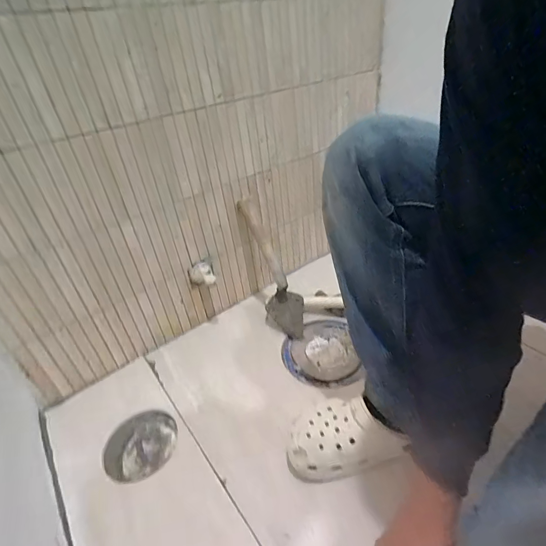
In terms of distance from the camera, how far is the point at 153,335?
30.00 inches

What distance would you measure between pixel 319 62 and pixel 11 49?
22.67 inches

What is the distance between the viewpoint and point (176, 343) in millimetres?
767

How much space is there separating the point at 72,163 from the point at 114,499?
528mm

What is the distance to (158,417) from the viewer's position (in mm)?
640

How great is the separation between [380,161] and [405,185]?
0.037m

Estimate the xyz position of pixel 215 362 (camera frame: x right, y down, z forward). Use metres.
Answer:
(-0.124, 0.194, 0.730)

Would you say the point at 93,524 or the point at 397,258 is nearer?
the point at 397,258

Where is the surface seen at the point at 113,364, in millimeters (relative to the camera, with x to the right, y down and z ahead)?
(-345, 198, 727)

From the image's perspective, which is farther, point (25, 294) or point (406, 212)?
point (25, 294)

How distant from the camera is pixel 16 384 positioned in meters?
0.620

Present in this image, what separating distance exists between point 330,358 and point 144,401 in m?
0.386

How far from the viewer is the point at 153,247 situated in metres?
0.685

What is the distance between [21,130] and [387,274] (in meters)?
0.545

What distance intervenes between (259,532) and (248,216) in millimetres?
577

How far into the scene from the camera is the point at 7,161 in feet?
1.598

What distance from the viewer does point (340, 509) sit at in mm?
478

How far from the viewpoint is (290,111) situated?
784 mm

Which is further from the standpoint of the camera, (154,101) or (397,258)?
(154,101)

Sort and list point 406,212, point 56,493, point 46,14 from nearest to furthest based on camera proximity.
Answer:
point 406,212 < point 46,14 < point 56,493

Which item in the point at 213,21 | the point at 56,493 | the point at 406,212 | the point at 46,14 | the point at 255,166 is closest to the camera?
the point at 406,212

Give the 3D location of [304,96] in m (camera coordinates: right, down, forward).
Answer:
(0.072, -0.408, 0.777)

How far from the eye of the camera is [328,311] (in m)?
0.814
